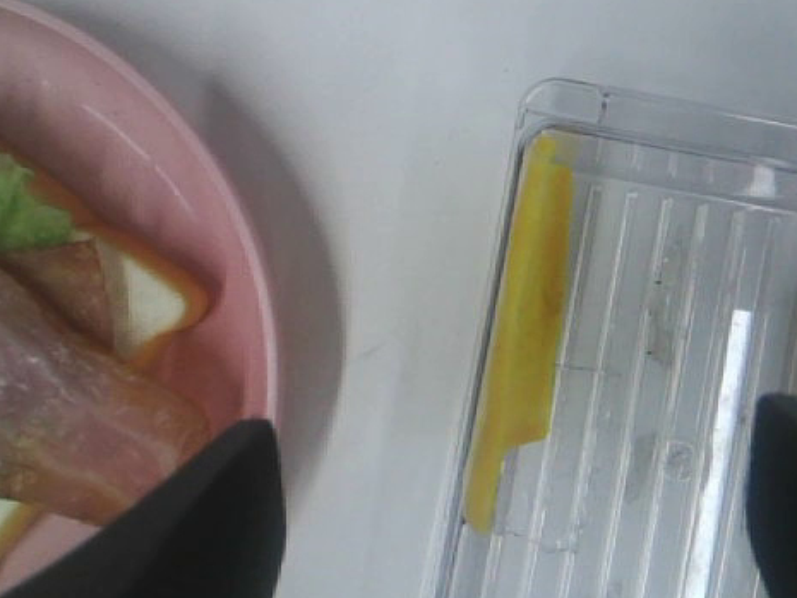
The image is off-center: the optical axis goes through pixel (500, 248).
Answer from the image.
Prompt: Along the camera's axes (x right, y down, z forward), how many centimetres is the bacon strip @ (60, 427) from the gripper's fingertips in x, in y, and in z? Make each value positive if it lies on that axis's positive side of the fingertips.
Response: (-10.9, 1.4, 9.3)

